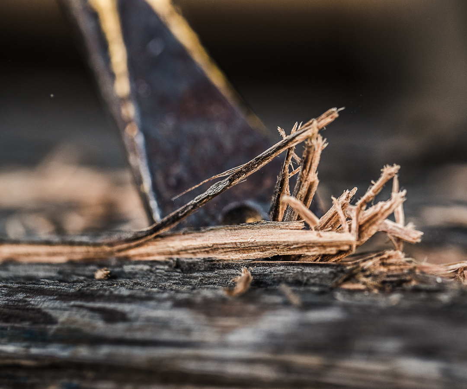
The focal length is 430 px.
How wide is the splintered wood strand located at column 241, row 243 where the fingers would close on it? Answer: around 0.7 cm
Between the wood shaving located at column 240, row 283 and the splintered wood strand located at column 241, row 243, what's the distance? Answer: around 1.3 cm
